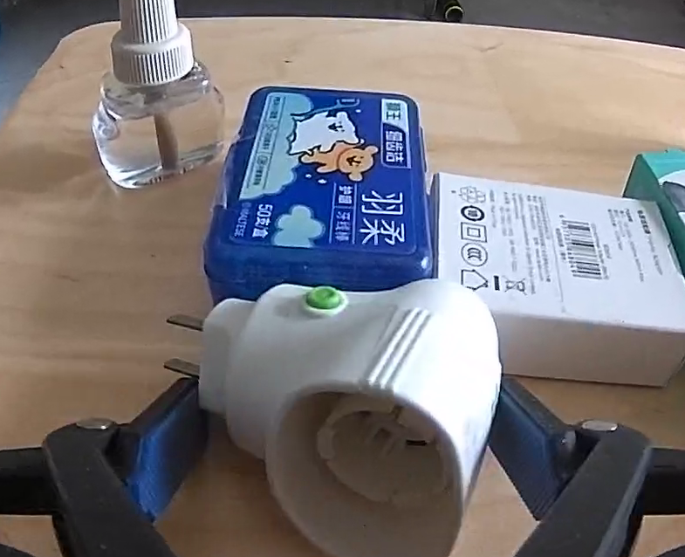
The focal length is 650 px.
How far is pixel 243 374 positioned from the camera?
0.395 feet

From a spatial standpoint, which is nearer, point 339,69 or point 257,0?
point 339,69

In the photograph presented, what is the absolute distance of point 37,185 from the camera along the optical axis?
22.6 centimetres

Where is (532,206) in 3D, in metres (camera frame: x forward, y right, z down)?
(0.189, 0.057, -0.021)

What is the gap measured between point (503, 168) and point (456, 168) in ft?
0.06

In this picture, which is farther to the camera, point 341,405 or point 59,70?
point 59,70

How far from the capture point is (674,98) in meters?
0.30

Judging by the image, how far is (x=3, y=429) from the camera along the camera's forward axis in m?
0.15

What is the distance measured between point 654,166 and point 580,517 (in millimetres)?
163

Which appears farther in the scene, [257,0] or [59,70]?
[257,0]

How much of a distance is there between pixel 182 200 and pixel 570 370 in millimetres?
140

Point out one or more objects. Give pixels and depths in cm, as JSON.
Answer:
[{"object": "white plug-in heater", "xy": [366, 391], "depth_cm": 10.4}, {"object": "table", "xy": [30, 295], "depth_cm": 18.8}]

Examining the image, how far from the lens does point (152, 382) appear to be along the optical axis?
6.69 inches

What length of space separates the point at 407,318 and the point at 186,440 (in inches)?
1.92

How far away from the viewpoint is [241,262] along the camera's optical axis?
163mm

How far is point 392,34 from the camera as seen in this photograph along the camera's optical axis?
0.32 metres

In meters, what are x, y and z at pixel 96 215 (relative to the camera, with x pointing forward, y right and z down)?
(0.215, -0.085, -0.021)

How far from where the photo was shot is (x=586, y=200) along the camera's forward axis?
0.19 metres
